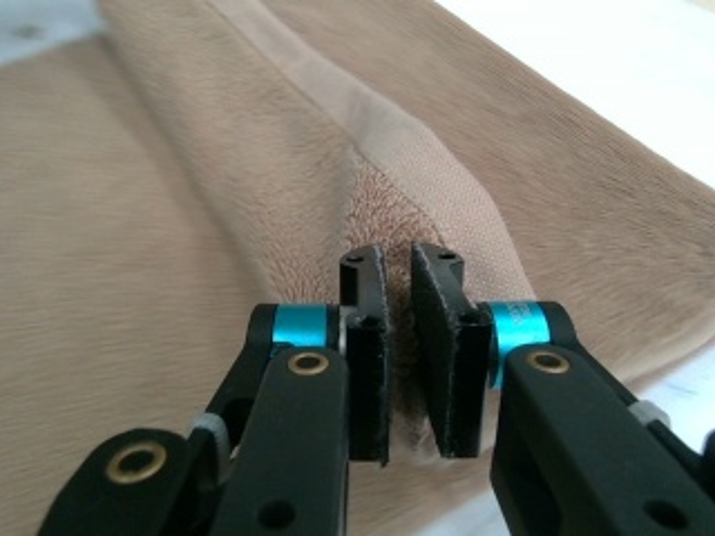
I need the actual distance from the spot at pixel <682, 70> to the spot at pixel <7, 286>, not the on-screen one. A rough figure will do.
Answer:
13 in.
Let me know the depth of the spot at pixel <682, 70>. A rough figure will do.
Answer:
10 in.
From this vantage point, how far off is the spot at pixel <179, 30>? A rough figure will do.
Answer:
9 in.
Which is farther away in this picture, the spot at pixel <7, 286> or the spot at pixel <405, 322>?
Answer:
The spot at pixel <7, 286>.
Say the depth of the spot at pixel <90, 329>. A rough figure will do.
Answer:
8 in.
Tell me the distance from the viewpoint to the spot at pixel <586, 249>. A rough figure will do.
Answer:
7 in.
